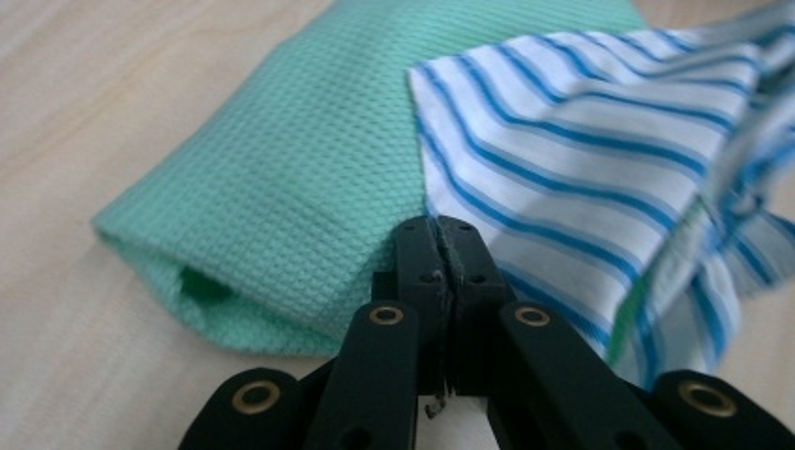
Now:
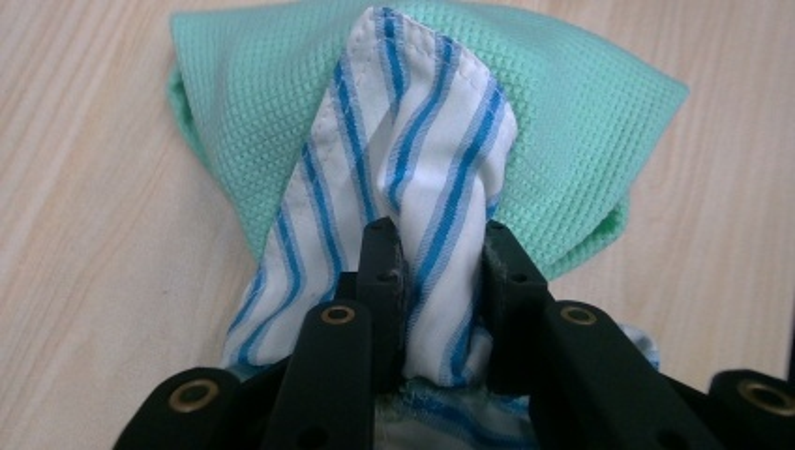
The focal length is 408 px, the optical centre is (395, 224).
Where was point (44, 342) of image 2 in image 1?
out of view
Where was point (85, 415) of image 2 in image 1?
out of view
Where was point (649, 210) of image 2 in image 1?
hidden
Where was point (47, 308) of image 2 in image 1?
out of view
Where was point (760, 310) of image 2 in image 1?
out of view
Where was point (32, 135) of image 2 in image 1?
out of view
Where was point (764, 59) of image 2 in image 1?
out of view
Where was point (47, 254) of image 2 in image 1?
out of view
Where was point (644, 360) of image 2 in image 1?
on the gripper
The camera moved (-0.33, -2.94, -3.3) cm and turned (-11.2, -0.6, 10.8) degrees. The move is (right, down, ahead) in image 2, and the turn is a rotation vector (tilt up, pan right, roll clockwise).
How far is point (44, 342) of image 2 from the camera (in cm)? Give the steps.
In image 1: out of view, so can't triangulate
Estimated depth ≈ 13.6 cm
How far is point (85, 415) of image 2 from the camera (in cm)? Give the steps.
In image 1: out of view, so can't triangulate
Estimated depth ≈ 13.5 cm
